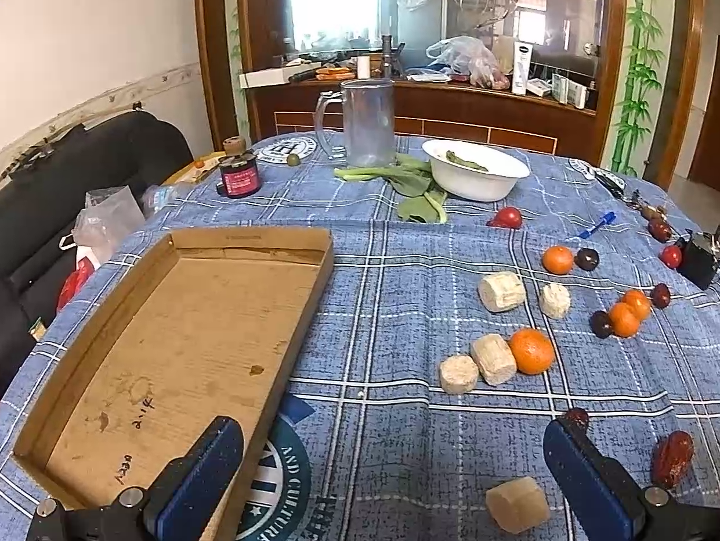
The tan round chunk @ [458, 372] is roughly 3cm across.
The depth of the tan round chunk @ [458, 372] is 24cm.
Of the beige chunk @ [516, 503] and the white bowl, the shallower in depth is the beige chunk.
